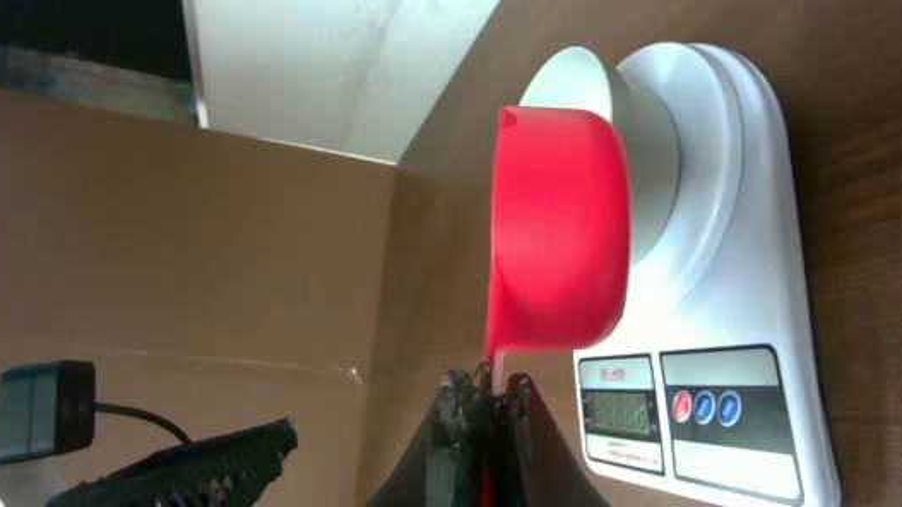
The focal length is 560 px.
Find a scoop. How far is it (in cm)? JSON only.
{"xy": [558, 274], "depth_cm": 10.4}
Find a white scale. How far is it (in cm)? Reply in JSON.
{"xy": [702, 427], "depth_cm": 23.6}
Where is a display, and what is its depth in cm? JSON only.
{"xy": [618, 410], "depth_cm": 29.1}
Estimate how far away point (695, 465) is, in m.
0.239
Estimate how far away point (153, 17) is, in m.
1.050
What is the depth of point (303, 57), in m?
0.826
